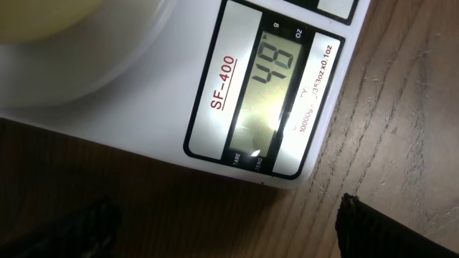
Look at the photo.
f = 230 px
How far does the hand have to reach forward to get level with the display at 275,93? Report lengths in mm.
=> approx. 28 millimetres
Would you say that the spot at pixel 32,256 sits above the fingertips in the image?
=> no
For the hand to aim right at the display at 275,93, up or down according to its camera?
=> up
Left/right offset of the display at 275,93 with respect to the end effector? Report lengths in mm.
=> right by 21 millimetres
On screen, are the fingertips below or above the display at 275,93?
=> below
